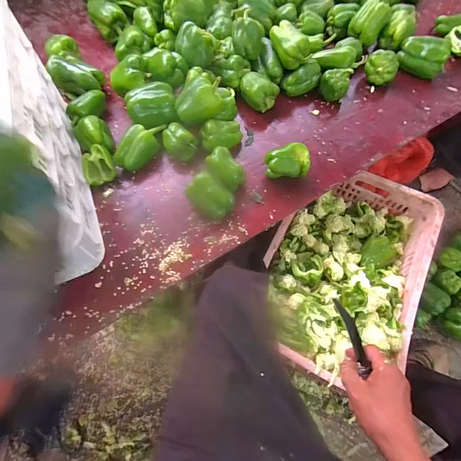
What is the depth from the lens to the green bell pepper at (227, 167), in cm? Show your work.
Opposite edges: (210, 153), (242, 185)
True size parallel to the image plane ~ 9.9 cm
Size in the image = sqrt((242 - 210)**2 + (185 - 153)**2) = 45 px
Focal length ~ 290 px
Depth = focal length * true size / size in the image = 290 * 9.9 / 45 = 63.8 cm
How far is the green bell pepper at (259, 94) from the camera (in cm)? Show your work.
Opposite edges: (240, 79), (274, 104)
True size parallel to the image plane ~ 10.9 cm
Size in the image = sqrt((274 - 240)**2 + (104 - 79)**2) = 42 px
Depth = focal length * true size / size in the image = 290 * 10.9 / 42 = 75.3 cm
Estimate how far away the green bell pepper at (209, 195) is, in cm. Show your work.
Opposite edges: (191, 180), (229, 213)
True size parallel to the image plane ~ 10.4 cm
Size in the image = sqrt((229 - 191)**2 + (213 - 180)**2) = 50 px
Depth = focal length * true size / size in the image = 290 * 10.4 / 50 = 60.3 cm
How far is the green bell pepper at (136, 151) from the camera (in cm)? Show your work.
Opposite edges: (115, 164), (165, 125)
True size parallel to the image plane ~ 14.7 cm
Size in the image = sqrt((165 - 115)**2 + (164 - 125)**2) = 63 px
Depth = focal length * true size / size in the image = 290 * 14.7 / 63 = 67.7 cm
